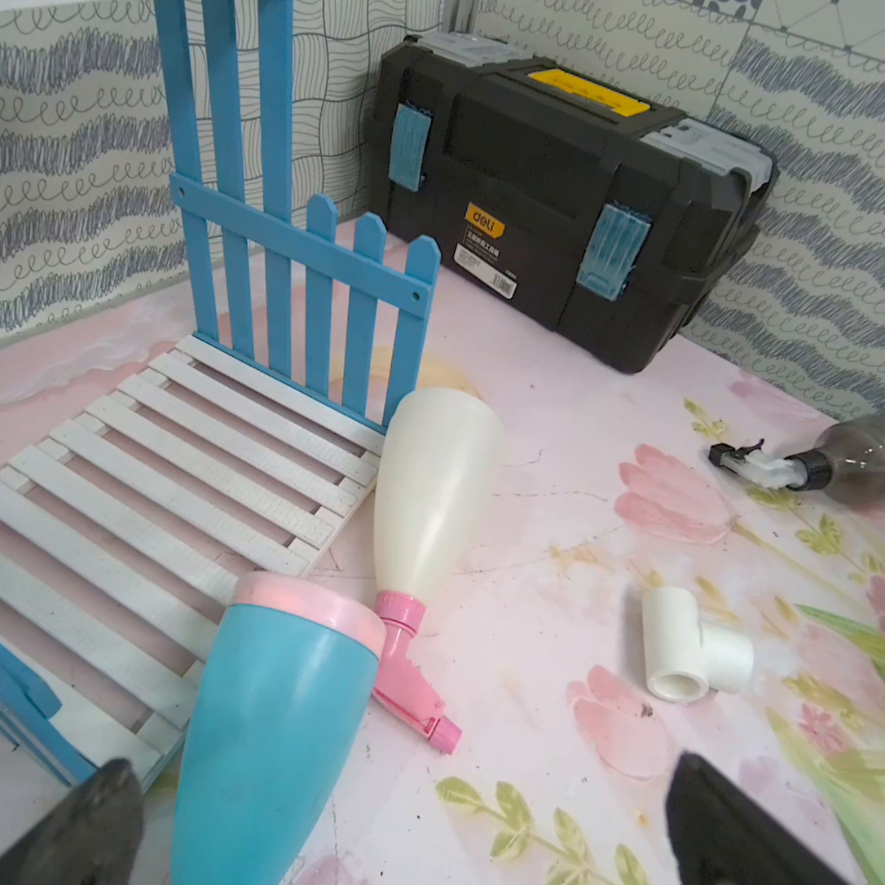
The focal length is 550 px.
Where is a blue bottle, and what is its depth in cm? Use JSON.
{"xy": [292, 660], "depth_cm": 24.6}
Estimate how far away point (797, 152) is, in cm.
56.0
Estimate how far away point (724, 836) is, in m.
0.079
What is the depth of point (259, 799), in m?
0.230
